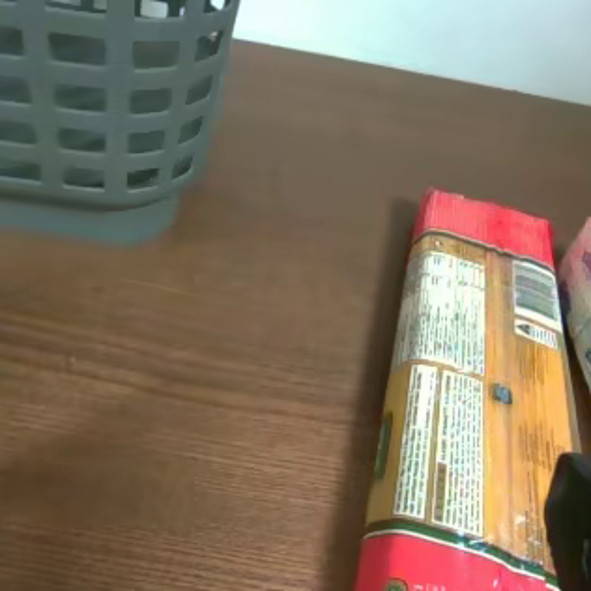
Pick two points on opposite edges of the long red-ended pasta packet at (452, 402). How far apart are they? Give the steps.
Physical span ~ 8.3 cm
Endpoints: (386, 392), (571, 420)
Apparent span = sqrt((571 - 386)**2 + (420 - 392)**2) = 187 px
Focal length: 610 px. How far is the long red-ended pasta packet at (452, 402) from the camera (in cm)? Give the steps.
Depth = focal length * physical span / apparent span = 610 * 8.3 / 187 = 27.1 cm
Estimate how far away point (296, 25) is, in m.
0.575
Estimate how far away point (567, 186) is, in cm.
47.4
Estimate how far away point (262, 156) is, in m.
0.437
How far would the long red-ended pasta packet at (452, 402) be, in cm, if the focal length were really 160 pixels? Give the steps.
Depth = focal length * physical span / apparent span = 160 * 8.3 / 187 = 7.1 cm
